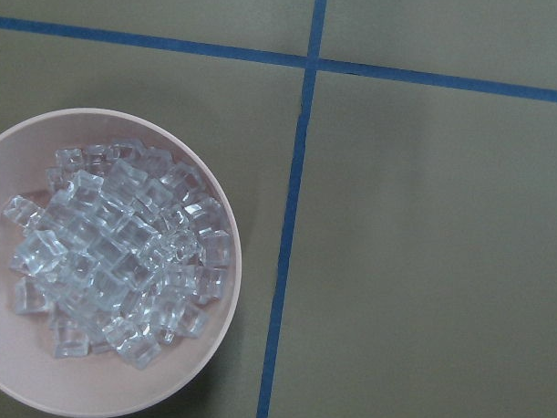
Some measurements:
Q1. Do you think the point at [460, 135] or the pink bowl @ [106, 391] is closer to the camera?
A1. the pink bowl @ [106, 391]

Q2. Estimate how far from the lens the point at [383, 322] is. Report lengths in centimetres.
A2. 37 centimetres

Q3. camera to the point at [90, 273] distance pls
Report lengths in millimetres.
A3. 316 millimetres

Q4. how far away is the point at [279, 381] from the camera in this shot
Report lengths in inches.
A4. 15 inches

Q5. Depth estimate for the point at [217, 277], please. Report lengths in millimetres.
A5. 320 millimetres

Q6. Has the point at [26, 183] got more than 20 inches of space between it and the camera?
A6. no

